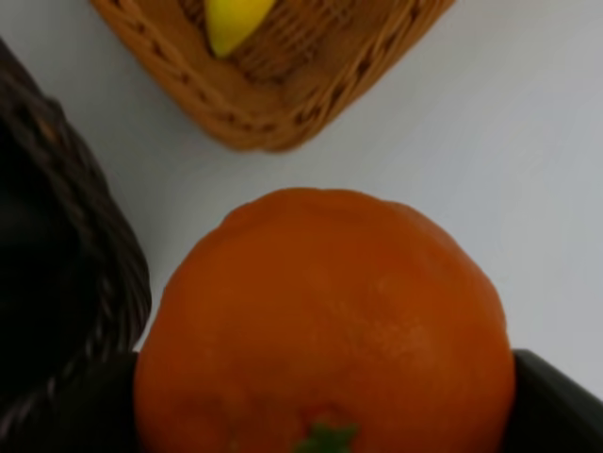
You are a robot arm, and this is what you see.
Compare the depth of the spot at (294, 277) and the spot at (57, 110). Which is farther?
The spot at (57, 110)
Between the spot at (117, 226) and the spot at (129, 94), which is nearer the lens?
The spot at (117, 226)
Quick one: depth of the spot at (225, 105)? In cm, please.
Around 20.7 cm
